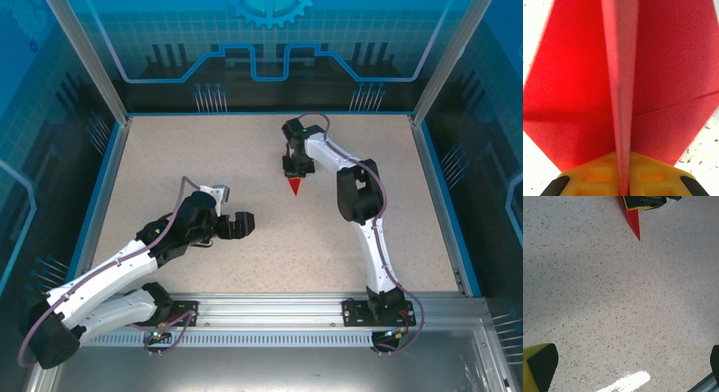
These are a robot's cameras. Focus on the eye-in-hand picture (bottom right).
How far should the end effector advance along its axis to be level with the paper plane near (633, 220)? -> roughly 30.1cm
